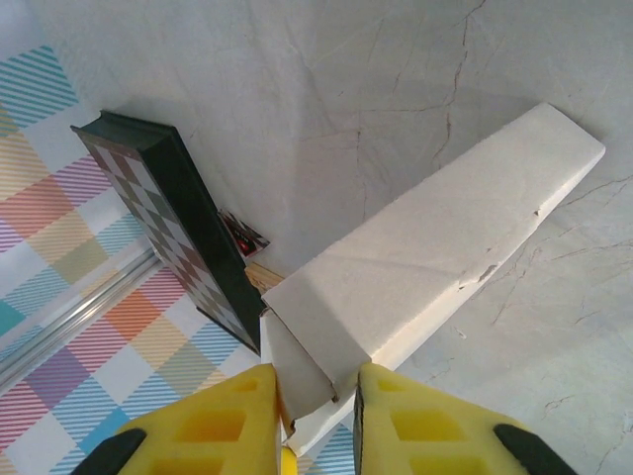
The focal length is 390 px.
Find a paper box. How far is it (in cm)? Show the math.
Location: (435, 227)
Edge pixels: (374, 216), (459, 307)
Apparent size = √((459 - 374)² + (307 - 216)²) = 125 px
Physical size ≈ 3.8 cm
Distance = focal length × physical size / apparent size = 390 × 3.8 / 125 = 11.9 cm
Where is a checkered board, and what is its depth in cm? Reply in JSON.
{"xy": [163, 218], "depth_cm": 44.6}
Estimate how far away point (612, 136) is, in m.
0.135
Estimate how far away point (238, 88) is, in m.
0.262
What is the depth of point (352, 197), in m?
0.256
